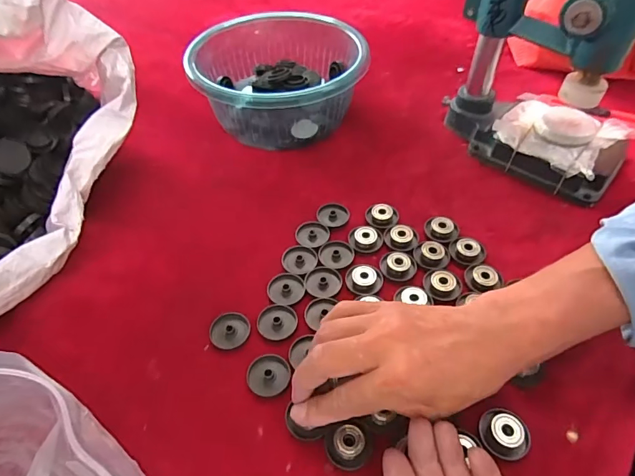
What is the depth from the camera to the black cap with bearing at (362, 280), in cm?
38.3
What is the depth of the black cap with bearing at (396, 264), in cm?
39.1
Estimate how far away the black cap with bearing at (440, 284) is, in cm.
38.0
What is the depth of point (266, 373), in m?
0.328
